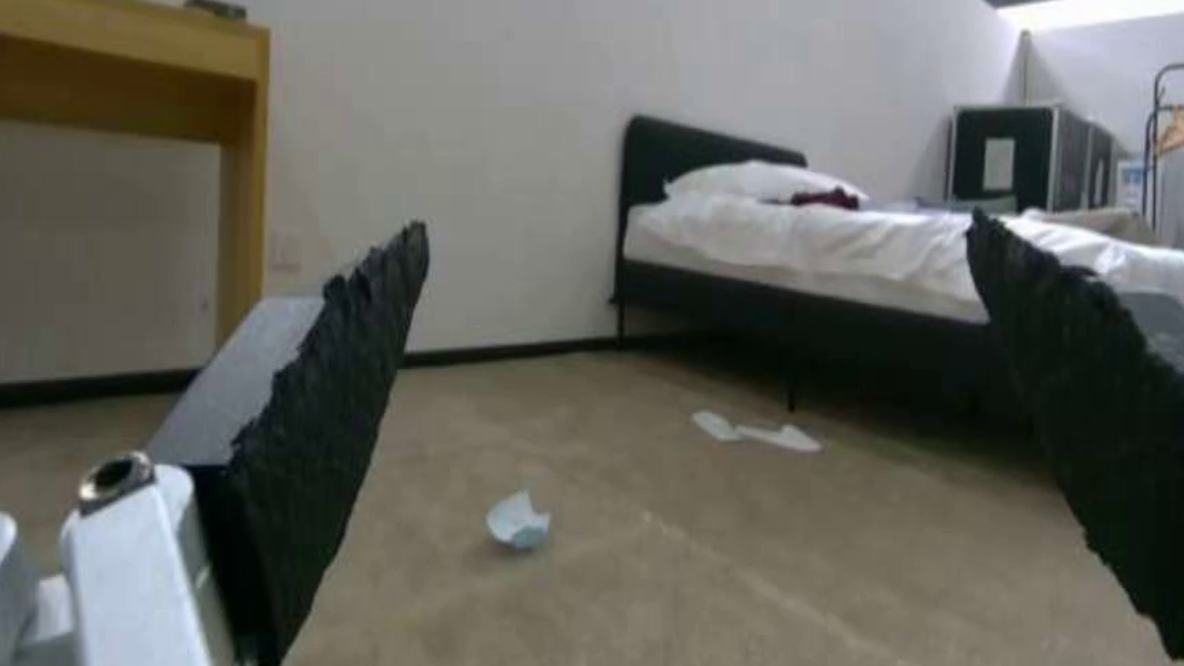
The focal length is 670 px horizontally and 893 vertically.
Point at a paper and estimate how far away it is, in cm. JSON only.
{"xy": [517, 527], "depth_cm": 122.9}
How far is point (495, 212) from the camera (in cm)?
262.2
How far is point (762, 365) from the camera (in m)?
2.990
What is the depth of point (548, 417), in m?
2.009
